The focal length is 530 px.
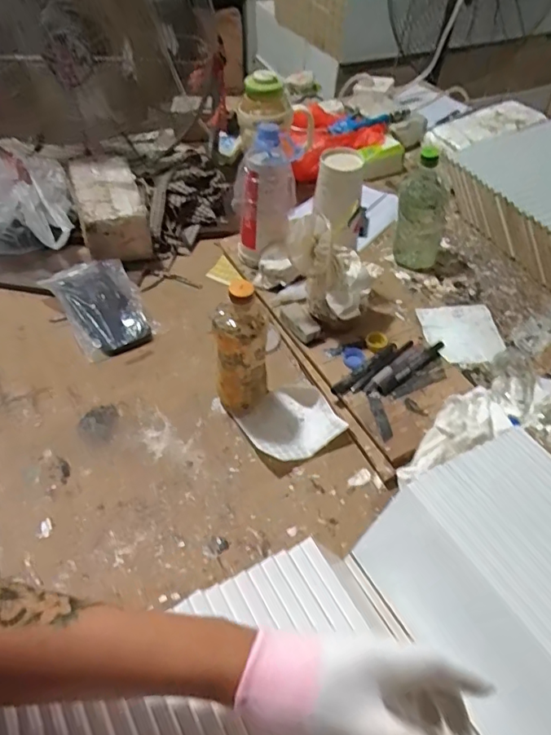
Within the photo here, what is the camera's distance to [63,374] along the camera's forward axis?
0.78 meters

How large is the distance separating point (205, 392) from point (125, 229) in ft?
1.12

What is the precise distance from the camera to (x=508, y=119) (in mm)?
1169

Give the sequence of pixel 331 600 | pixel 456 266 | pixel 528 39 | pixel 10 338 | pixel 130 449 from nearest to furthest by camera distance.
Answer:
1. pixel 331 600
2. pixel 130 449
3. pixel 10 338
4. pixel 456 266
5. pixel 528 39

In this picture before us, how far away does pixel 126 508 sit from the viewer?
63.5 cm

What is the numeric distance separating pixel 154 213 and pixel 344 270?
0.46 m

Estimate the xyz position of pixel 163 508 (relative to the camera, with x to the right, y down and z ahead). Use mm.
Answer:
(-135, 170, 640)

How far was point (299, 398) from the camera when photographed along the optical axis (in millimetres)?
770

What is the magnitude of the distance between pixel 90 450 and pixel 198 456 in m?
0.14

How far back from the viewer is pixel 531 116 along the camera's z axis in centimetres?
117.0

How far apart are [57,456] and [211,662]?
42.8 centimetres

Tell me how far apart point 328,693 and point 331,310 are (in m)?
0.55

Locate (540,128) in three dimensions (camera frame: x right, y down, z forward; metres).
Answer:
(0.564, -0.508, 1.130)

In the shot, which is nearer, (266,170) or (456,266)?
(266,170)

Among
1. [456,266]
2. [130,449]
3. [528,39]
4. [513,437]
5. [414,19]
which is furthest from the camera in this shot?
[528,39]

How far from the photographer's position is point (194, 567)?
59.5 centimetres

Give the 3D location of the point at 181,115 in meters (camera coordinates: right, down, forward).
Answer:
(-0.245, -0.655, 1.381)

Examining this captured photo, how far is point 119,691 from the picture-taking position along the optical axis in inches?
12.80

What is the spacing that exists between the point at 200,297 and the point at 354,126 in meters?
0.63

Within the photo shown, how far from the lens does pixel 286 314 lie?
2.887 ft

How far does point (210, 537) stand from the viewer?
623 millimetres

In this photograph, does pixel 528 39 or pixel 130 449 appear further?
pixel 528 39

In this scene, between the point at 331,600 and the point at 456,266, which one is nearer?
the point at 331,600
